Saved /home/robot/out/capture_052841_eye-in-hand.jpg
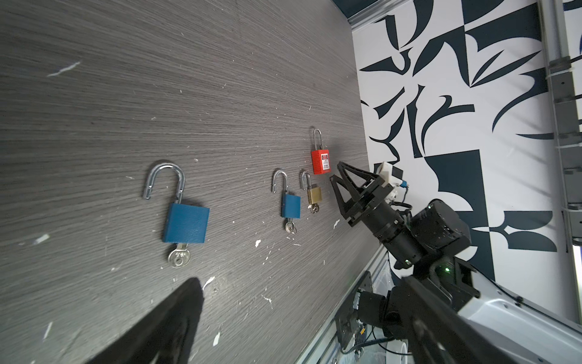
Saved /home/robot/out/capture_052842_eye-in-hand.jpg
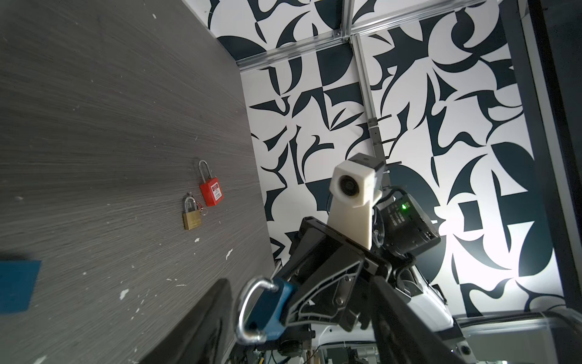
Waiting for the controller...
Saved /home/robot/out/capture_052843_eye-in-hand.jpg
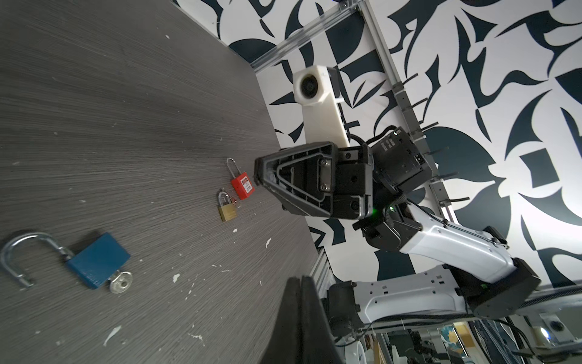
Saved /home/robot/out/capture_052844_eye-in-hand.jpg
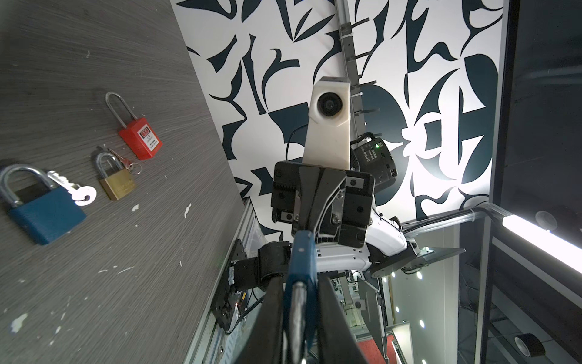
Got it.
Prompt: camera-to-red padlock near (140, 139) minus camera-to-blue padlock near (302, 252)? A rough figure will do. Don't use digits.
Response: nineteen centimetres

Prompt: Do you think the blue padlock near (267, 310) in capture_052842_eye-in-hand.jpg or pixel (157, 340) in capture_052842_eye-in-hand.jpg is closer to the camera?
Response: the blue padlock near (267, 310) in capture_052842_eye-in-hand.jpg

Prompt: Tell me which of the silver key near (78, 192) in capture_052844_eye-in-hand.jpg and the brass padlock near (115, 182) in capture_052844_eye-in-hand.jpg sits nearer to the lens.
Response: the silver key

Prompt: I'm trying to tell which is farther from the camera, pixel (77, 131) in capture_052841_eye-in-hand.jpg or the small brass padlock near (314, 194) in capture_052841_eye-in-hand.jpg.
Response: the small brass padlock near (314, 194) in capture_052841_eye-in-hand.jpg

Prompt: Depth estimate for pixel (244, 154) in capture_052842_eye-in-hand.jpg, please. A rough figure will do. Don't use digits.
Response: sixty-six centimetres

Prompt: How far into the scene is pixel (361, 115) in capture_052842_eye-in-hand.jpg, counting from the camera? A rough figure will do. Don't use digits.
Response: seventy-six centimetres

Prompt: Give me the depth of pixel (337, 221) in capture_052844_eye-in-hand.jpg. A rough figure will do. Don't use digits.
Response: eighteen centimetres

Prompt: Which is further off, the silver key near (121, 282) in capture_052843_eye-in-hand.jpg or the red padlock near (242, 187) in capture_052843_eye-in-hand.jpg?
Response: the red padlock

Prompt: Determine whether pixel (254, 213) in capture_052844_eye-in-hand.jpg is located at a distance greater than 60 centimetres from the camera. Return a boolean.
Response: true

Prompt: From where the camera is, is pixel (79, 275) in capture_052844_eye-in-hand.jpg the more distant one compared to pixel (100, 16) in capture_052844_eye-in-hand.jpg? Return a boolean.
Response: false

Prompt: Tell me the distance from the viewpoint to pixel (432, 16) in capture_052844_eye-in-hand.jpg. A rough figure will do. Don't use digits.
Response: sixty-one centimetres

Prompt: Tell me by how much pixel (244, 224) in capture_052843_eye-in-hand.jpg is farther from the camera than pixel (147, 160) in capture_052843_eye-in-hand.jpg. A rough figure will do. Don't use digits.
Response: fourteen centimetres

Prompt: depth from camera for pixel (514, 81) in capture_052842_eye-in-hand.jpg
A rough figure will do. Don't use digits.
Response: sixty-eight centimetres

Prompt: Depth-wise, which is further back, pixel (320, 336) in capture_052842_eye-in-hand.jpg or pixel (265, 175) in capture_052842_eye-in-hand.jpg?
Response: pixel (265, 175) in capture_052842_eye-in-hand.jpg

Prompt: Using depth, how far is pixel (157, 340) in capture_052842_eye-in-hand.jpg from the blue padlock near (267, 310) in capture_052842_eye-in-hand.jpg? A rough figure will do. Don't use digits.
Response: twenty-four centimetres

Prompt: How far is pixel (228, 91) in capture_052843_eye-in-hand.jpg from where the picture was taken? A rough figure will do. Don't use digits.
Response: fifty-six centimetres

